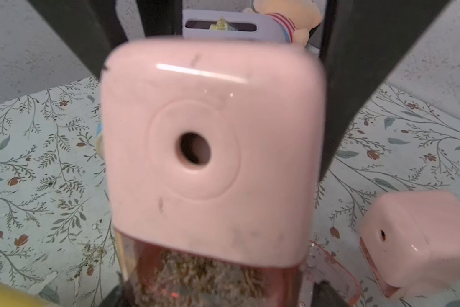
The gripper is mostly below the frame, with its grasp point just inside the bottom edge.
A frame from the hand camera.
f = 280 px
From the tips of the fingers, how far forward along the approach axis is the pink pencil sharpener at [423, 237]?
About 8.8 centimeters along the axis.
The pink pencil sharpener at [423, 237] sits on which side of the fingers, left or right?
right
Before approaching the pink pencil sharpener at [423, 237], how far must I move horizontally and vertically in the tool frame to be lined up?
Move the gripper 14.0 centimeters to the right and 5.6 centimeters down.
